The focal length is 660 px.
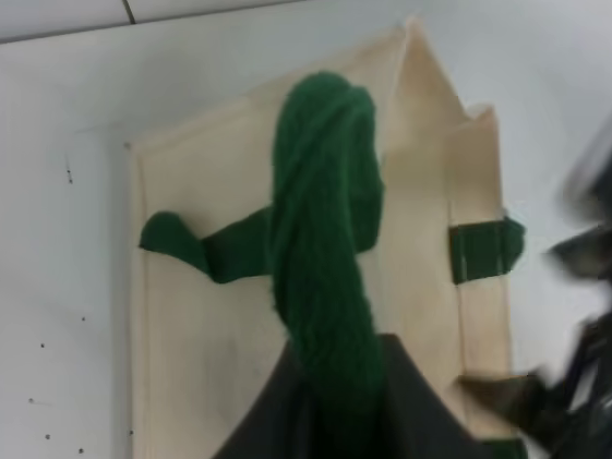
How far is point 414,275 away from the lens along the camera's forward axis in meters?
0.477

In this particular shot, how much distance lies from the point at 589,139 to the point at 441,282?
0.549 ft

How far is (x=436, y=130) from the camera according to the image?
1.661 feet

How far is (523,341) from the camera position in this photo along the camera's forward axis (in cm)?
48.3

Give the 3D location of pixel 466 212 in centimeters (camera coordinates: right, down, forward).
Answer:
(12.0, -1.3, 49.5)

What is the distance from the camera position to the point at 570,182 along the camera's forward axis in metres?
0.508

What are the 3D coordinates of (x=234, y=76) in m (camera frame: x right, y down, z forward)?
(-0.056, -0.120, 0.519)

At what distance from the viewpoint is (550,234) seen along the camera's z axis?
1.638 ft

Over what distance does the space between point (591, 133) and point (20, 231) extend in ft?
1.438

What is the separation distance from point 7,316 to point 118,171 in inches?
5.07

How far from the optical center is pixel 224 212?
48.3cm

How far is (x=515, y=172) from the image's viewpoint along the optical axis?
508mm

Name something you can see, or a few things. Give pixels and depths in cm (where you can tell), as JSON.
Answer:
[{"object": "strap", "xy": [324, 240]}, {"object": "bag", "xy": [204, 328], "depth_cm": 47.4}]

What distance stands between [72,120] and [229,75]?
0.406 ft

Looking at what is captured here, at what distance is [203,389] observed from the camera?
0.465m
